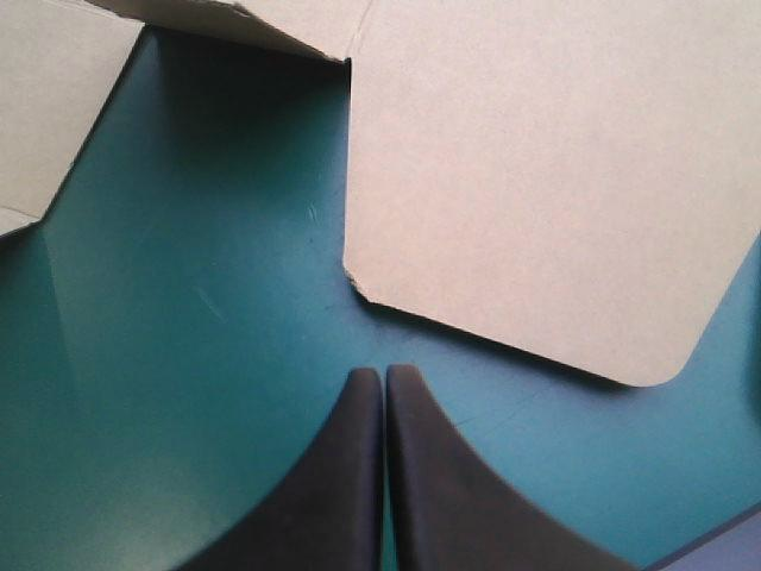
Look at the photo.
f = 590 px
required gripper move to reach the box located at (535,179): Right: 6 centimeters, up: 2 centimeters and forward: 13 centimeters.
